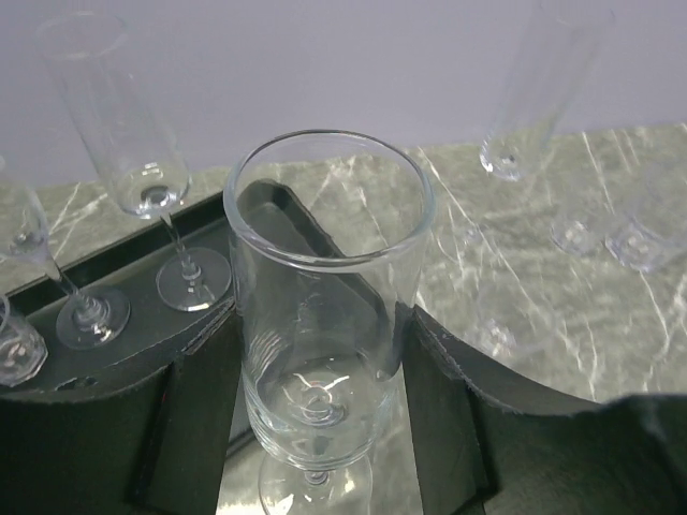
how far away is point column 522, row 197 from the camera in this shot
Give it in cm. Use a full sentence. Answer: The range from the camera to point column 522, row 197 is 50.5 cm.
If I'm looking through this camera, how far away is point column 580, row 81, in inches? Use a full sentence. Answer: From the viewpoint of this photo, point column 580, row 81 is 11.5 in away.
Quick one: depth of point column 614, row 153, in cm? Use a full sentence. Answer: Point column 614, row 153 has a depth from the camera of 56.0 cm.
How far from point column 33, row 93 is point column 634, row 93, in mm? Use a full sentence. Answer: Point column 33, row 93 lies at a distance from point column 634, row 93 of about 707 mm.
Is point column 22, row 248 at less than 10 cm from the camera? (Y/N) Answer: N.
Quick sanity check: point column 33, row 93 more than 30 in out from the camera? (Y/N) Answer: N.
